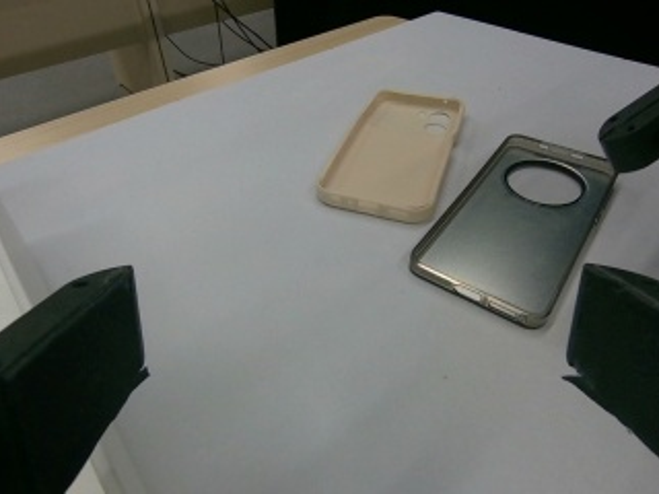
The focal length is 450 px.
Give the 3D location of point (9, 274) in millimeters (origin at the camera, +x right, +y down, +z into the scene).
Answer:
(-96, 8, 130)

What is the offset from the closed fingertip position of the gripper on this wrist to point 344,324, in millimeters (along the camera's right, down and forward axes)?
(1, 33, 122)

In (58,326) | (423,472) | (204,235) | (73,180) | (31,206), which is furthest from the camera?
(73,180)

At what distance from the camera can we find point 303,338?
0.750ft

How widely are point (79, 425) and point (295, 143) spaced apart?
12.76 inches

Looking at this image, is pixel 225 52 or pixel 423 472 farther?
pixel 225 52

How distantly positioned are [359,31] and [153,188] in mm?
430

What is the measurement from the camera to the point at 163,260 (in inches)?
10.62

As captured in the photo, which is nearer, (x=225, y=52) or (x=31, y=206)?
(x=31, y=206)

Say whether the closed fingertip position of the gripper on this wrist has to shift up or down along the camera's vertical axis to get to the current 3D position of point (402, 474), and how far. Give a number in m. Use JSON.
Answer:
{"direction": "down", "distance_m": 0.084}

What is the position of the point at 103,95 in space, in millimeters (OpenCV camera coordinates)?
(-1016, -682, 1977)

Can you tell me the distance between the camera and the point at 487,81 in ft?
1.48

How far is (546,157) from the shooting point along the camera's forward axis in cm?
34.4

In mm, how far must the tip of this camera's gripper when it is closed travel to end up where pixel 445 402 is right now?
119

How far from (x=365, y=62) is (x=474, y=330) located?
1.183 feet

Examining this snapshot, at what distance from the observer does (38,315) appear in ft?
0.22

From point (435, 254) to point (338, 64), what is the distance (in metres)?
0.30

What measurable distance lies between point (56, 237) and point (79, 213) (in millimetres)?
26

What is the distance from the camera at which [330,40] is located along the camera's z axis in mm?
601

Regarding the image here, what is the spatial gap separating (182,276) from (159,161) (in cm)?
13.4

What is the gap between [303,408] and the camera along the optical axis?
0.20 m

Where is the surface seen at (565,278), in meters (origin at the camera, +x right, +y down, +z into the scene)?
(0.134, 0.018, 0.257)

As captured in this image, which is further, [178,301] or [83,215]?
[83,215]

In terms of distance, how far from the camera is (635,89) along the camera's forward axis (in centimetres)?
42.6

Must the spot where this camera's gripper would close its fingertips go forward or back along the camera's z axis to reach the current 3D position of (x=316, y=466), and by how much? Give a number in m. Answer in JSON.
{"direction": "forward", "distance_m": 0.069}

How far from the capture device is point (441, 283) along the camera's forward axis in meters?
0.26

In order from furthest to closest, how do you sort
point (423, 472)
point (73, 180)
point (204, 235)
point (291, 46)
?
1. point (291, 46)
2. point (73, 180)
3. point (204, 235)
4. point (423, 472)
